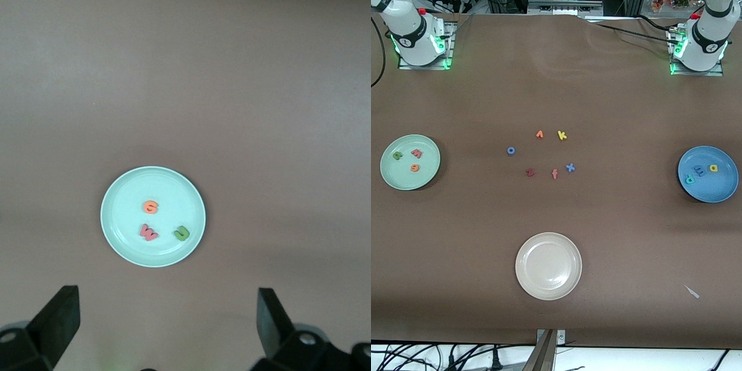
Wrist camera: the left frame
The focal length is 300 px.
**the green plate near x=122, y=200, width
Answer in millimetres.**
Around 199 millimetres.

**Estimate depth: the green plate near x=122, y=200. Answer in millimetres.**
Around 585 millimetres.

